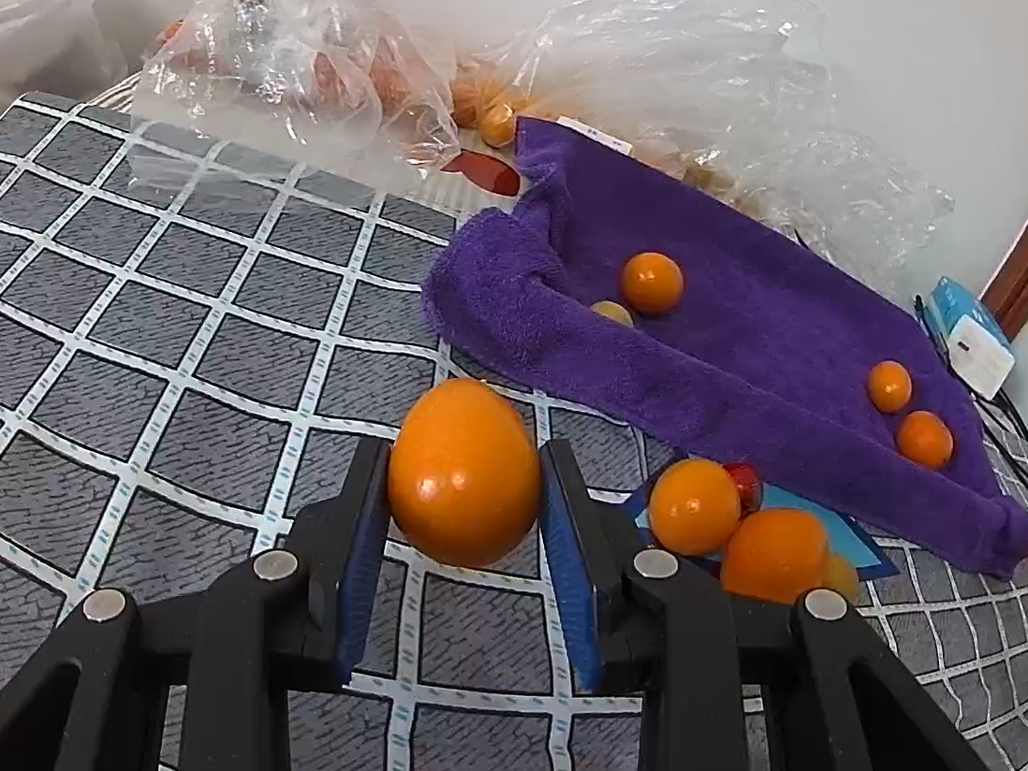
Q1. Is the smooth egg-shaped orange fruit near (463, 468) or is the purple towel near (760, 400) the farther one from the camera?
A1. The purple towel

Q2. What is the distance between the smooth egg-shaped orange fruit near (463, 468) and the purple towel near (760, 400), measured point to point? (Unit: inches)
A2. 6.2 in

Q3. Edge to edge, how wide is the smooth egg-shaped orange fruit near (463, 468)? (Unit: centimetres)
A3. 2.9 cm

